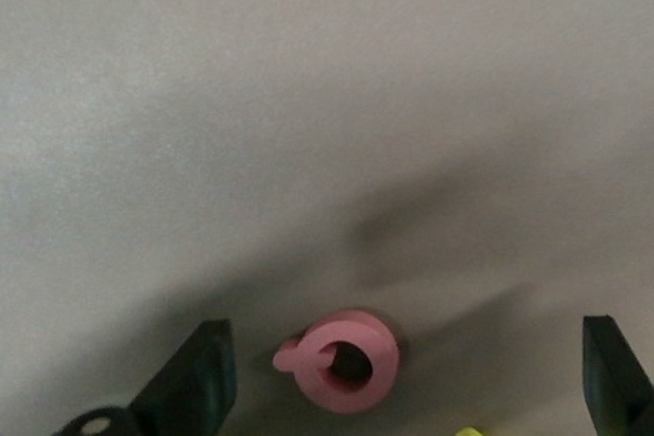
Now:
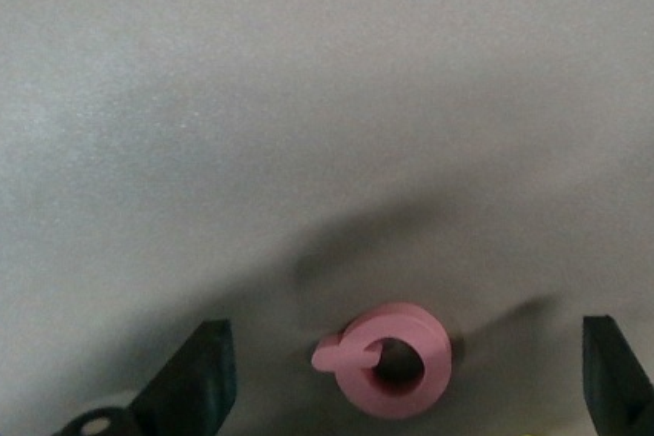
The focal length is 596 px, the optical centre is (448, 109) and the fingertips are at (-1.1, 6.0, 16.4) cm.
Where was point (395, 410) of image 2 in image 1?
[346, 405]
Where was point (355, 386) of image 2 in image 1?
[311, 383]
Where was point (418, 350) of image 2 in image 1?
[366, 352]
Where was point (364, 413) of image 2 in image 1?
[319, 408]
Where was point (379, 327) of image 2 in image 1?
[333, 332]
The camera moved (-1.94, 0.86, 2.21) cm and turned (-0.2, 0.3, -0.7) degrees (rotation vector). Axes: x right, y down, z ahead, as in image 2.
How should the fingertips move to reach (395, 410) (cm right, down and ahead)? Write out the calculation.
In image 1: (346, 405)
Lens distortion: small
Without the rotation = (346, 405) rotated by (0.2, -0.3, 0.7) degrees = (339, 401)
Parallax in x = 339 - 395 = -56 px
Pixels from centre = 339 - 448 = -109 px
Depth = (focal length × move right - pixels from centre × move ahead) / parallax = (596 × (-1.94) - (-109) × 2.21) / (-56) = (-1156.24 - (-240.89)) / (-56) = -915.35 / (-56) = 16.3 cm
Right of the camera = (x - centre x) × depth / focal length = (395 - 448) × 16.3 / 596 = -1.4 cm
Down from the camera = (y - centre y) × depth / focal length = (410 - 109) × 16.3 / 596 = 8.2 cm
From the fingertips = (right, down, depth) - fingertips = (-1.4, 8.2, 16.3) - (-1.1, 6.0, 16.4) = (-0.3, 2.2, -0.1) cm
Between the fingers? no
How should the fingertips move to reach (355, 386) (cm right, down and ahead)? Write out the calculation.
In image 1: (311, 383)
Lens distortion: small
Without the rotation = (311, 383) rotated by (0.2, -0.3, 0.7) degrees = (305, 379)
Parallax in x = 305 - 355 = -50 px
Pixels from centre = 305 - 448 = -143 px
Depth = (focal length × move right - pixels from centre × move ahead) / parallax = (596 × (-1.94) - (-143) × 2.21) / (-50) = (-1156.24 - (-316.03)) / (-50) = -840.21 / (-50) = 16.8 cm
Right of the camera = (x - centre x) × depth / focal length = (355 - 448) × 16.8 / 596 = -2.6 cm
Down from the camera = (y - centre y) × depth / focal length = (386 - 109) × 16.8 / 596 = 7.8 cm
From the fingertips = (right, down, depth) - fingertips = (-2.6, 7.8, 16.8) - (-1.1, 6.0, 16.4) = (-1.5, 1.8, 0.4) cm
Between the fingers? no
